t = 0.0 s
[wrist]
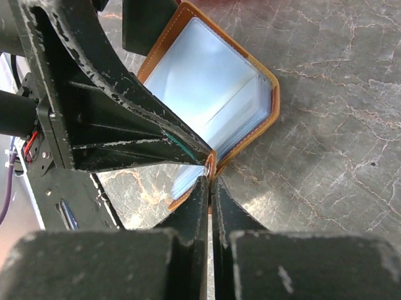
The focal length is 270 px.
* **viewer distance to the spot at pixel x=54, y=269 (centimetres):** 3
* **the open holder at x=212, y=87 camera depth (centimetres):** 21
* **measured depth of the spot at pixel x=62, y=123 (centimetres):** 12
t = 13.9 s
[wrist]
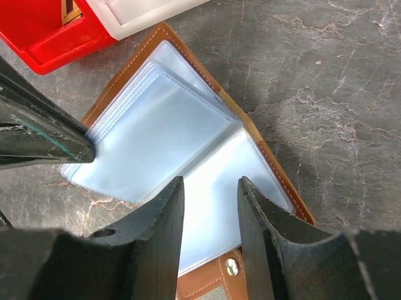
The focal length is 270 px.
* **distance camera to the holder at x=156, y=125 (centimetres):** 15
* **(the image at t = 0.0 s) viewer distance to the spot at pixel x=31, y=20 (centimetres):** 8
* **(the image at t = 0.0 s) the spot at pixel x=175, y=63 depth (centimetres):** 21
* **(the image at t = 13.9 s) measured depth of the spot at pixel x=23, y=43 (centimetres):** 28
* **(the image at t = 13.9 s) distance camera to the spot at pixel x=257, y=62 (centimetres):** 19
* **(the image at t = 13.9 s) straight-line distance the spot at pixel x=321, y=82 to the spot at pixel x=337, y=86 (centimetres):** 1
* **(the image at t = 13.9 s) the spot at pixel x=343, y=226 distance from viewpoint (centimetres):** 16
